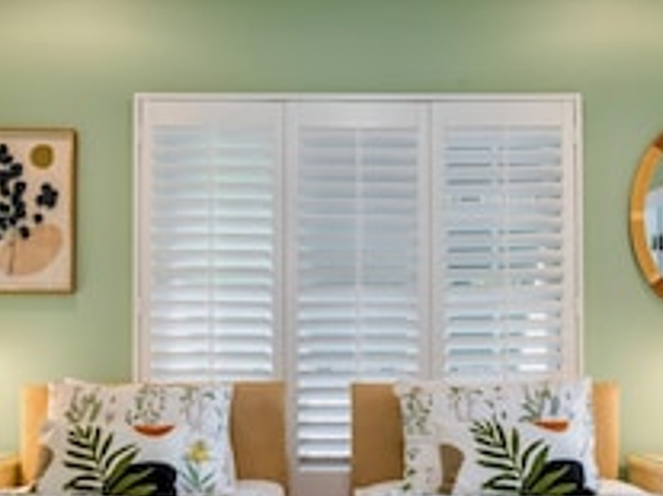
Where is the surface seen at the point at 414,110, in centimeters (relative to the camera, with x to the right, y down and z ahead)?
(36, -56, 368)

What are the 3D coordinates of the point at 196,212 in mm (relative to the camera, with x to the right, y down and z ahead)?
(-565, -127, 3648)

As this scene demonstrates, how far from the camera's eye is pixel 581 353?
3524 mm

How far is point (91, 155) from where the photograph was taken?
3.72 m

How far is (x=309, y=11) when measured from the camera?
376 cm

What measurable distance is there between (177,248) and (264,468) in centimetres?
101

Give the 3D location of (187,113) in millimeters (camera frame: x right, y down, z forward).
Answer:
(-604, -543, 3701)

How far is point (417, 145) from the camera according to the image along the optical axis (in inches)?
144

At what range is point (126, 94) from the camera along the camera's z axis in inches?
147

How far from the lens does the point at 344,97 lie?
12.1 feet

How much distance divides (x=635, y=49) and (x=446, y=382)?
5.47 ft

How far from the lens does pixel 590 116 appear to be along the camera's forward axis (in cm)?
369

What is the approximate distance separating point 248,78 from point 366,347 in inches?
49.3

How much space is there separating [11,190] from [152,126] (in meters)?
0.66

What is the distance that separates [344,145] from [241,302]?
0.79m

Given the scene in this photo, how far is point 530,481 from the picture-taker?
278cm

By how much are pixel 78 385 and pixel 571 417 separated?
72.8 inches

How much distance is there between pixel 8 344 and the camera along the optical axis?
3.63 meters
